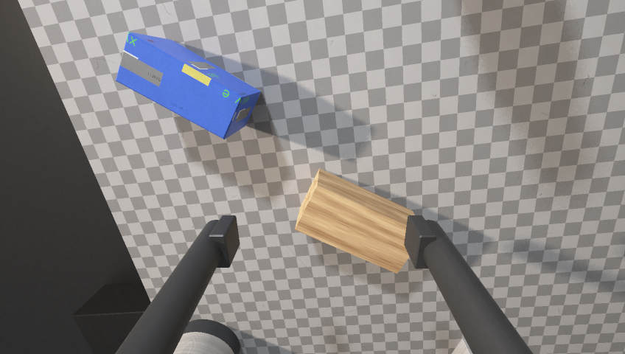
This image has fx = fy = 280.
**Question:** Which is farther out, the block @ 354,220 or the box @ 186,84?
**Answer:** the block

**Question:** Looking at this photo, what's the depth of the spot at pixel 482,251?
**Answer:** 0.234 metres

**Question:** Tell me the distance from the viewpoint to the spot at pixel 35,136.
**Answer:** 1.259 metres

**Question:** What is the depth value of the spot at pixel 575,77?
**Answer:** 0.182 metres

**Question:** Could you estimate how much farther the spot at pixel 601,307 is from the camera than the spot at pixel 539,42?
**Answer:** 0.069 metres

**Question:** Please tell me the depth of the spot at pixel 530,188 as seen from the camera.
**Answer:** 0.211 metres

